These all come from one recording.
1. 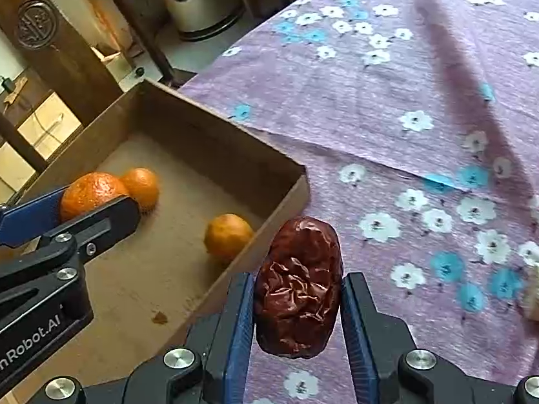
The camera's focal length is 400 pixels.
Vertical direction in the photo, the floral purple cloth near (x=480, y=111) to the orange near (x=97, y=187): down.
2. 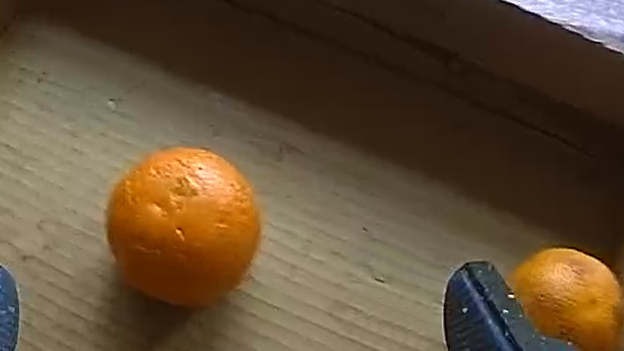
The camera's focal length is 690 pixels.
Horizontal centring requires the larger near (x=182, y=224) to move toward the right.
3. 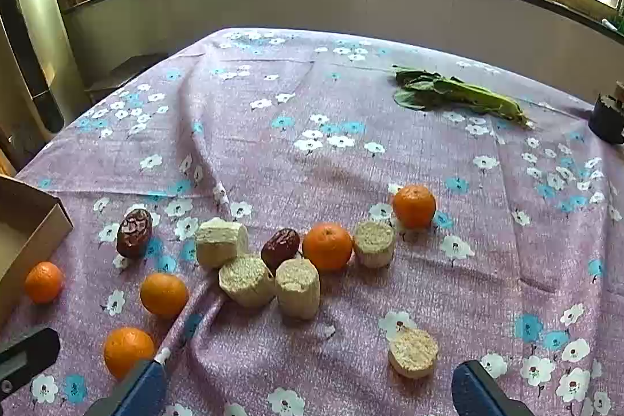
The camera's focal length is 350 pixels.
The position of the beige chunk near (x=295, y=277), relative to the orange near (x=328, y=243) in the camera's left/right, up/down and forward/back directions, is 0.020 m left, 0.021 m down and 0.020 m back.
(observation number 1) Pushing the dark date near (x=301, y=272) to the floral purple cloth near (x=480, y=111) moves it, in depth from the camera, farther
